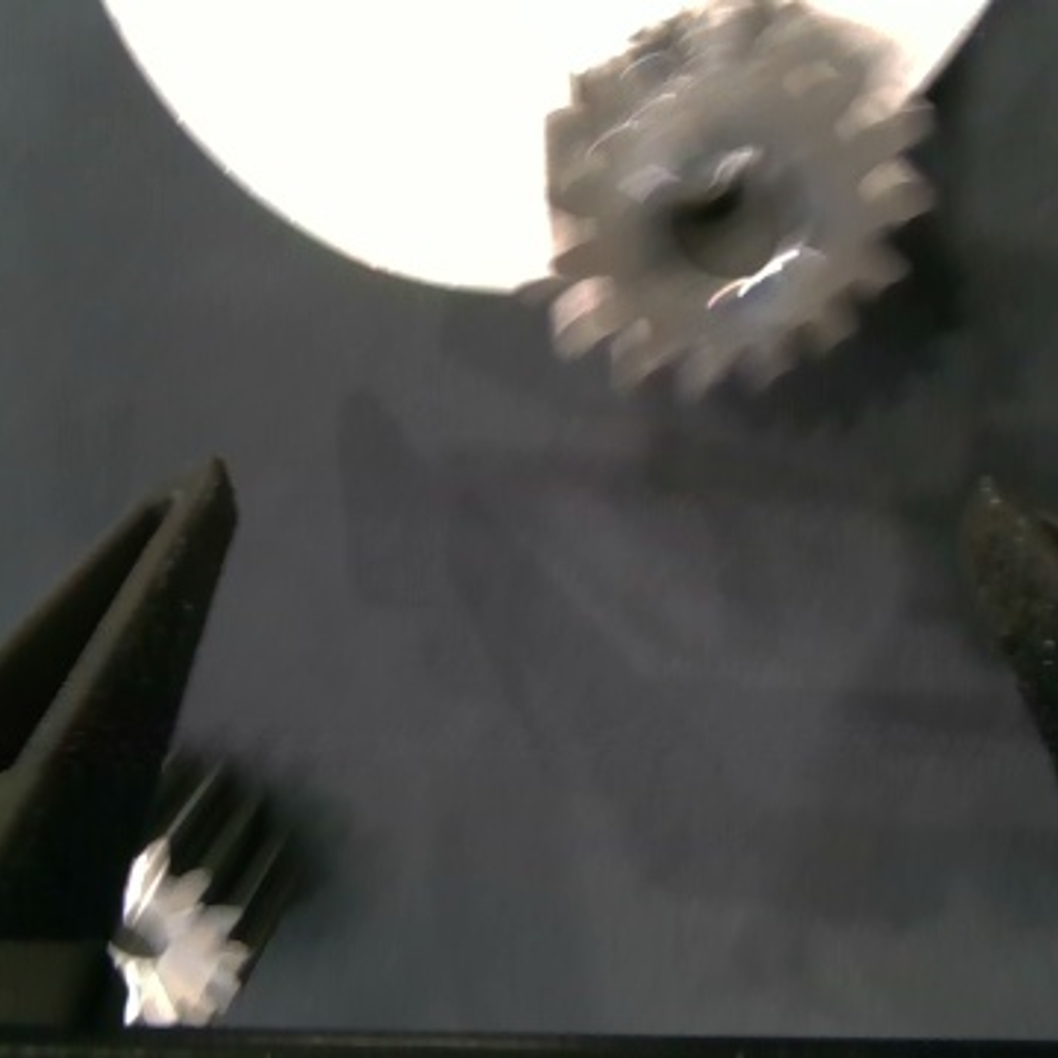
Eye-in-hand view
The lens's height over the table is 16.5 cm.
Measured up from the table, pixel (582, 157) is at 4.5 cm.
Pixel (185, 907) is 3.1 cm above the table.
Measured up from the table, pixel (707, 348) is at 4.6 cm.
